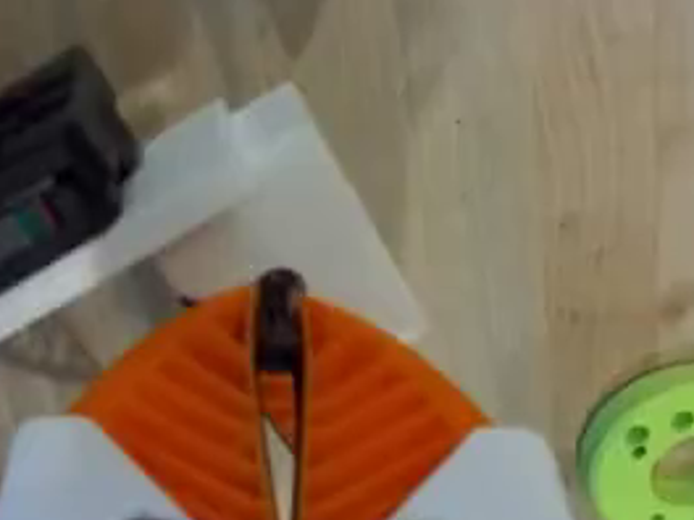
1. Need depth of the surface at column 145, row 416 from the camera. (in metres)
0.163 metres.
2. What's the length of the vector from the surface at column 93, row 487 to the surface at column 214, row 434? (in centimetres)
2.4 centimetres.
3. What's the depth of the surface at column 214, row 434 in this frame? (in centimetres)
16.3 centimetres.
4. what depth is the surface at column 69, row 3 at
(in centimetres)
32.9 centimetres.
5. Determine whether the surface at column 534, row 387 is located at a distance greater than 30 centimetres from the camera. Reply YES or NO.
YES.
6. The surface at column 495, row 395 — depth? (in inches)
16.4 inches.
